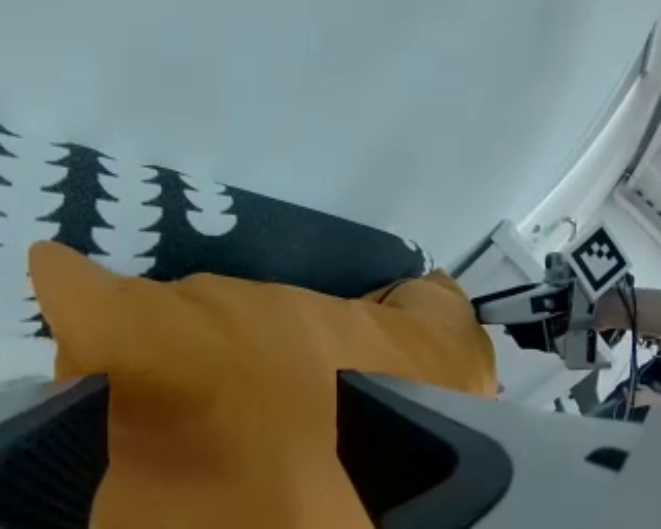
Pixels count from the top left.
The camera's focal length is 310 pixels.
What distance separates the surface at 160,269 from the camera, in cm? Approx. 19.2 centimeters
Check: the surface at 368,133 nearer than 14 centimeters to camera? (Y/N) N
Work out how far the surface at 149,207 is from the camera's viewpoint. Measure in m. Approx. 0.179 meters
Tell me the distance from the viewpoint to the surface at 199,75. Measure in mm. Approx. 179 millimeters
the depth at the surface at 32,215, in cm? Approx. 11.9 centimeters
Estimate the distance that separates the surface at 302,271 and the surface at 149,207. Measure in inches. Approx. 6.6 inches
